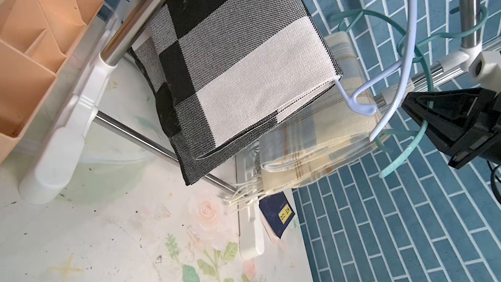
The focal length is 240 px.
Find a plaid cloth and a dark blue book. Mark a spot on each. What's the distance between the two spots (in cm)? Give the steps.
Plaid cloth: at (235, 60), depth ≈ 28.6 cm
Dark blue book: at (275, 208), depth ≈ 69.9 cm
Offset across the image ≈ 26.1 cm
Depth offset = 69.9 - 28.6 = 41.3 cm
Total distance = √(offset across the image² + depth offset²) = √(26.1² + 41.3²) = 48.9 cm
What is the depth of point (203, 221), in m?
0.456
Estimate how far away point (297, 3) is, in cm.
25.9
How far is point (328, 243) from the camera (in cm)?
78.4
